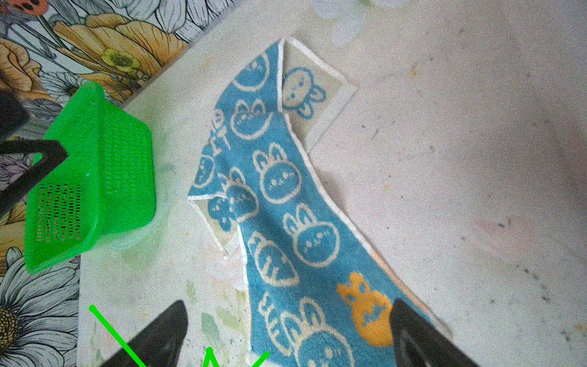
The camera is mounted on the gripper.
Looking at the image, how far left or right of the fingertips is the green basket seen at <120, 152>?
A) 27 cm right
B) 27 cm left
B
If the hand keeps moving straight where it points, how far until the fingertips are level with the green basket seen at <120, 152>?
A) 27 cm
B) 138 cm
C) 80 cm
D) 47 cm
A
